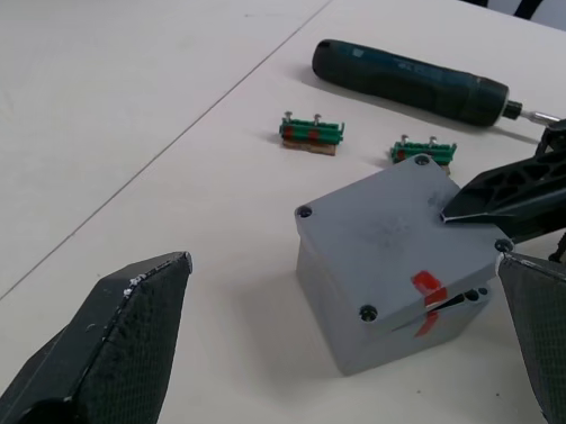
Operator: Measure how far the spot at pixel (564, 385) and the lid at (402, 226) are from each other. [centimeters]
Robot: 13.4
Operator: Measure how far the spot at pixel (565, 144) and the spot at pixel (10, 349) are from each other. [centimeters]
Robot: 29.2
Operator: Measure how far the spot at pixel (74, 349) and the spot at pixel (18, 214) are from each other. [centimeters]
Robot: 26.2
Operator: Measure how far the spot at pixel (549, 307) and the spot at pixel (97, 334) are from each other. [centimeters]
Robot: 7.7
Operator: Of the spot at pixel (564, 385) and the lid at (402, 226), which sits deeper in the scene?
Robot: lid at (402, 226)
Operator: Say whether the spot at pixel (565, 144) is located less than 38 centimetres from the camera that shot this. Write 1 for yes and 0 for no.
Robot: 1
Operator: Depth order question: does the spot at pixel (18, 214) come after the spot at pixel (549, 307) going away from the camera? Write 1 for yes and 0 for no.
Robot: 1
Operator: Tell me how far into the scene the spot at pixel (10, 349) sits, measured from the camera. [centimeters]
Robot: 22.0
